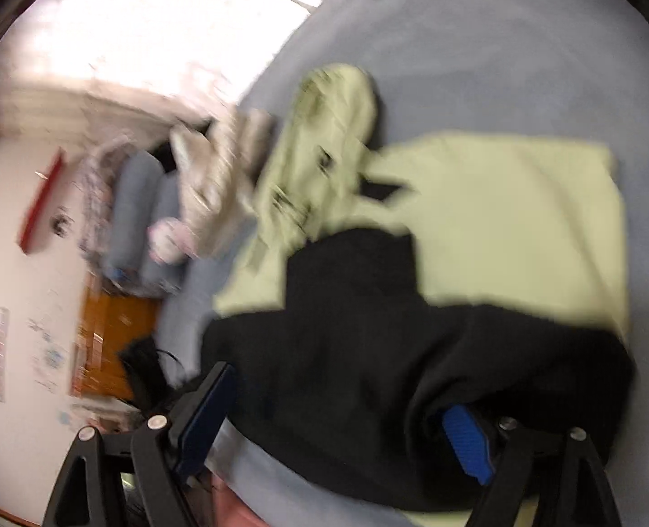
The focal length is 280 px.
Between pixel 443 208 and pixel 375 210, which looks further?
pixel 375 210

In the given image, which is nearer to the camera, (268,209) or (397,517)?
(397,517)

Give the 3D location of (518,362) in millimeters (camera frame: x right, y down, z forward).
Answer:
(77, 37, 84)

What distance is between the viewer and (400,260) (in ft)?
0.680

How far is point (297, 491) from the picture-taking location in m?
0.220

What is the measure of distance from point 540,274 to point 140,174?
1.361 metres

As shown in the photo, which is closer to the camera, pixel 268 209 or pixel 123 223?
pixel 268 209

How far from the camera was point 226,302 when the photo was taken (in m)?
0.494

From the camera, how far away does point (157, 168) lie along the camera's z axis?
1.093m

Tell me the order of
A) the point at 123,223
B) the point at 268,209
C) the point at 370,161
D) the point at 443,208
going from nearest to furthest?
the point at 443,208 < the point at 370,161 < the point at 268,209 < the point at 123,223

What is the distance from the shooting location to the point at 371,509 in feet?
0.499

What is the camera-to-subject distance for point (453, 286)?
0.165 meters

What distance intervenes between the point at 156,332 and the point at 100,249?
2.065ft

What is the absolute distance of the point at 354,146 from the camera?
29.5 cm

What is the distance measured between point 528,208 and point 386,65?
11.72 inches

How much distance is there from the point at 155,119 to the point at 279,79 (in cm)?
103.1

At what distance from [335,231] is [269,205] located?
0.186 meters

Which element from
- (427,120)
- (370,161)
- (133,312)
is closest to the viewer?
(427,120)

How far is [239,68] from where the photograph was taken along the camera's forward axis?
1068mm

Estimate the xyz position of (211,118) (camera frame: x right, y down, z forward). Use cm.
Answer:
(-63.6, -83.9, 132.8)

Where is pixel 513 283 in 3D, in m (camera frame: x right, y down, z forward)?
(0.107, 0.009, 0.131)

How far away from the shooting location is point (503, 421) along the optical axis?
0.207ft

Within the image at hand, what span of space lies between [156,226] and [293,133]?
0.889 meters
